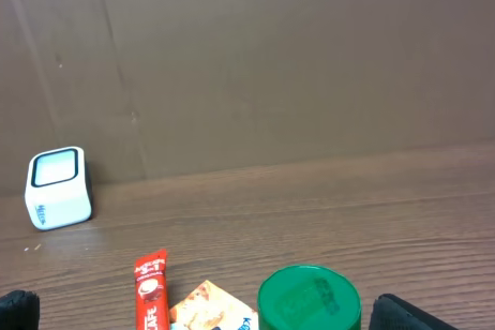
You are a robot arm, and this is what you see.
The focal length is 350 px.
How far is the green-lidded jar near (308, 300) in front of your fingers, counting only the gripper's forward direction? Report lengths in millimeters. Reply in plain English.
Moving straight along its axis, the tool tip reaches the level of the green-lidded jar near (308, 300) after 97 millimeters.
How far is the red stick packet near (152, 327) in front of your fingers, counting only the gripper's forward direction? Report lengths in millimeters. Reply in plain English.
Moving straight along its axis, the tool tip reaches the level of the red stick packet near (152, 327) after 127 millimeters.
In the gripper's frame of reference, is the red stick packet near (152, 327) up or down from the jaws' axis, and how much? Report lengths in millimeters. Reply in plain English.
The gripper's vertical error to the red stick packet near (152, 327), expressed in its own frame, is 144 millimeters down.
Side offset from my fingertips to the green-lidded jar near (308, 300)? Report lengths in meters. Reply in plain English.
Seen from the wrist camera, the green-lidded jar near (308, 300) is offset from the fingertips by 0.064 meters to the right.
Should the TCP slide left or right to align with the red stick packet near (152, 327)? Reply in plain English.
Relative to the end effector, the red stick packet near (152, 327) falls on the left.
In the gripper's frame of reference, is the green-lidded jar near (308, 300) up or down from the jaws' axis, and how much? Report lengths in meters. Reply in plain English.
The TCP, moving up or down in gripper coordinates to center on the green-lidded jar near (308, 300), needs to go 0.088 meters down.
